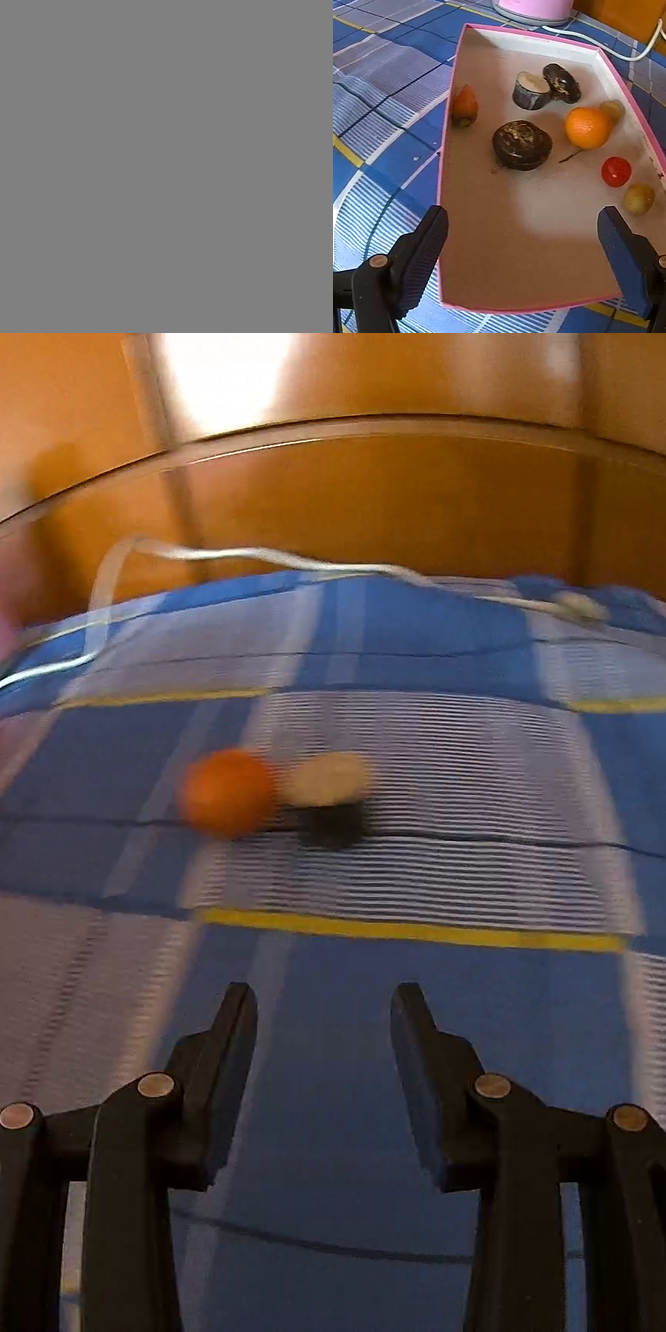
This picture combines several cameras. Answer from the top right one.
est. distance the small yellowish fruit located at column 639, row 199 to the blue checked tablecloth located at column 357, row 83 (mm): 282
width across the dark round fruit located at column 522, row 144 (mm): 44
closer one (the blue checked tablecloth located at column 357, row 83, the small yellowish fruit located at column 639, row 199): small yellowish fruit
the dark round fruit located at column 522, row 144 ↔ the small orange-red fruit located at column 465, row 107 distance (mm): 58
